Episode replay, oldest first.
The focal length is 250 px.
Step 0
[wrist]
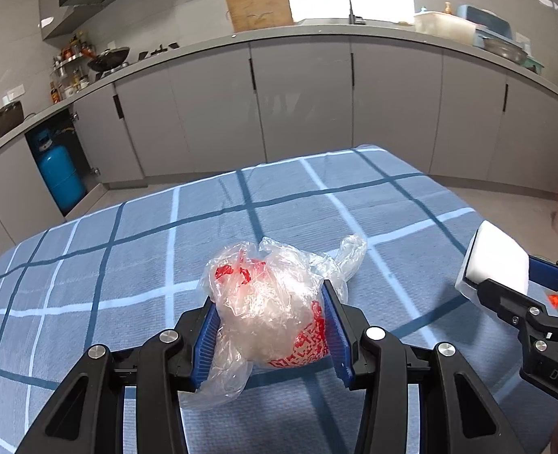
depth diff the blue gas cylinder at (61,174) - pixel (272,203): 0.842 m
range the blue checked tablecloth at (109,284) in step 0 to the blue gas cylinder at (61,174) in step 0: 1.600 m
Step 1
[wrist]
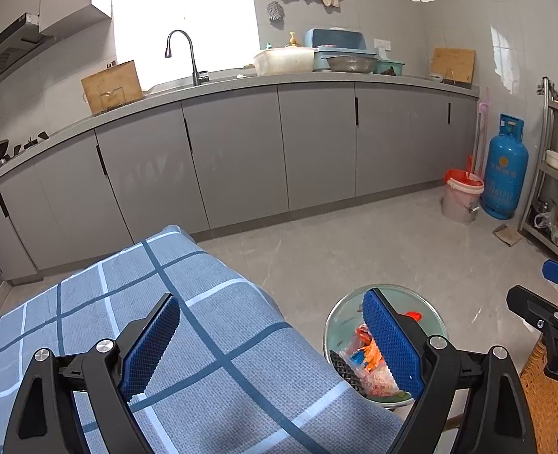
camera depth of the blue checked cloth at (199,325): 0.283 m
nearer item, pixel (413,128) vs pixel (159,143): pixel (159,143)
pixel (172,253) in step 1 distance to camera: 0.413 m
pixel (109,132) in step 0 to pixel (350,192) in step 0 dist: 1.531 m
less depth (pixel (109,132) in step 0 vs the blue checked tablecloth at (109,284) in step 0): the blue checked tablecloth at (109,284) in step 0
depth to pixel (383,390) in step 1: 0.300 m
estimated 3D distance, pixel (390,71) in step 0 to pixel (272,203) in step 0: 0.939 m
